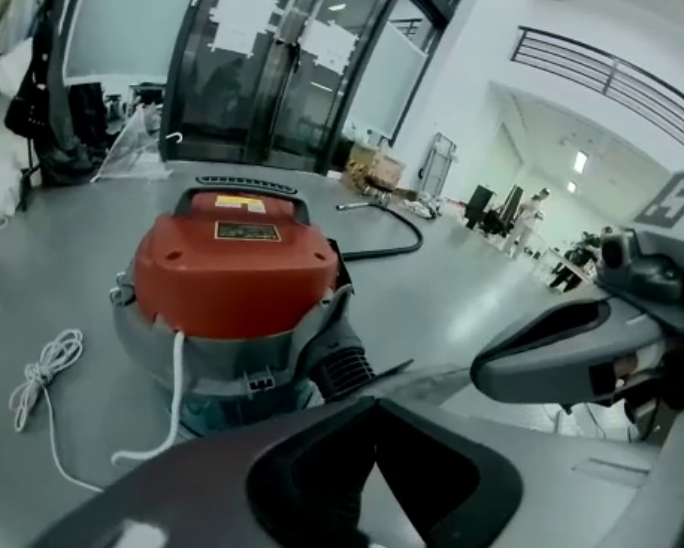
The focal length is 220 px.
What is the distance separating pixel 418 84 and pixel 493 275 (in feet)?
8.704

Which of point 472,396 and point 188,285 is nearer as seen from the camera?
point 188,285

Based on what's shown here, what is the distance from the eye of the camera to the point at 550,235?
18.053 ft

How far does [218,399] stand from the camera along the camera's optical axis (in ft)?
0.613

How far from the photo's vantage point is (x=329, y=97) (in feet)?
6.798

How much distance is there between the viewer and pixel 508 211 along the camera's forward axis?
5540 mm

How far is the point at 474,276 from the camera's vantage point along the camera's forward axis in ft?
5.185

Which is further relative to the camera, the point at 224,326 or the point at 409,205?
the point at 409,205

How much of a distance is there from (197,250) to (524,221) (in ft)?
17.191

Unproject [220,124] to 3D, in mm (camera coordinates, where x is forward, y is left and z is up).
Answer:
(1702, 1075, 1293)

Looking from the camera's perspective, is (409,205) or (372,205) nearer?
(372,205)

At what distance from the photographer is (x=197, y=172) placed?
1562 millimetres

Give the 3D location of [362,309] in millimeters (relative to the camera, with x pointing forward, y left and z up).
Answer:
(850, -76, -137)

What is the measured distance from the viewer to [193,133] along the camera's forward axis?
1.614 metres

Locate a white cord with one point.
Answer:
(47, 375)

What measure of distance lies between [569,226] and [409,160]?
651.9 cm

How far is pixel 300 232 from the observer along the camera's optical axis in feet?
0.800

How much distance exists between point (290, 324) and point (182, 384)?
11.4cm
